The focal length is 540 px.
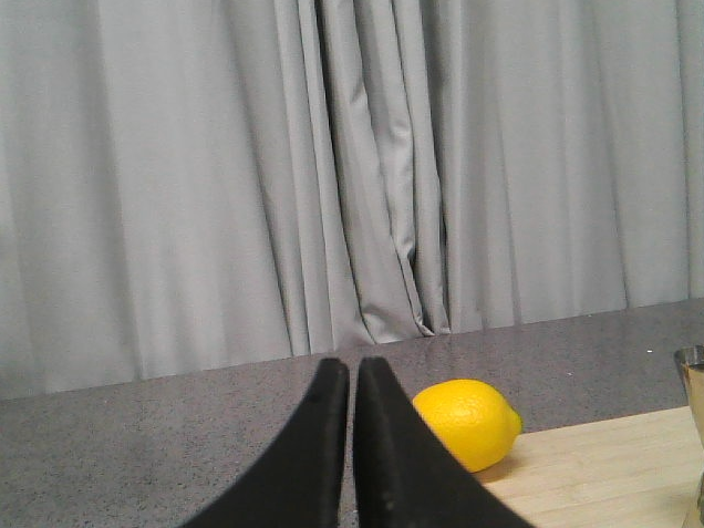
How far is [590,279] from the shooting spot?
830mm

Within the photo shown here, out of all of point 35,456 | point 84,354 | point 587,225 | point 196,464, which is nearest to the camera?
point 196,464

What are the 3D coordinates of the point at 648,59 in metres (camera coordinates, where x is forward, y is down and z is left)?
(0.803, -0.304, -0.439)

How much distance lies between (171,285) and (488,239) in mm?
453

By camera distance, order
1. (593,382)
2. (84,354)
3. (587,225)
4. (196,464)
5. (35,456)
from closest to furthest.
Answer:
1. (196,464)
2. (35,456)
3. (593,382)
4. (84,354)
5. (587,225)

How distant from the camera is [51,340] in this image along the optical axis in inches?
26.60

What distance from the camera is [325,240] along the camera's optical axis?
71.9 cm

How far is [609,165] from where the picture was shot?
32.15 inches

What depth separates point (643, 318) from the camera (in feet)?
2.608

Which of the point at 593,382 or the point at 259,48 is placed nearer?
the point at 593,382

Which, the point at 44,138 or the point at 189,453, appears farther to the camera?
the point at 44,138

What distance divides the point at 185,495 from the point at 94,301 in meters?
0.326

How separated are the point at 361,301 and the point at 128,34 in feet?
1.487

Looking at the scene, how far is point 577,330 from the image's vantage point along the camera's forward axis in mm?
770

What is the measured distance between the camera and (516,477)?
1.338 ft

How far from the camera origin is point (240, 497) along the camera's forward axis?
0.065 metres

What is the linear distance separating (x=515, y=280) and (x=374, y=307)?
23.1 centimetres

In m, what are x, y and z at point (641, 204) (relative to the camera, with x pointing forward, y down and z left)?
(0.844, -0.093, -0.446)

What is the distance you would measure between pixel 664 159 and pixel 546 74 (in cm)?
23.2

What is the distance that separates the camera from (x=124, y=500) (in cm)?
45.3

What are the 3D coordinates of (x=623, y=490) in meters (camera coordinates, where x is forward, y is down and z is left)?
(0.387, 0.156, -0.188)

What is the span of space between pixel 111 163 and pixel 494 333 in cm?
56.1

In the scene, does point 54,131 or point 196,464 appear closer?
point 196,464
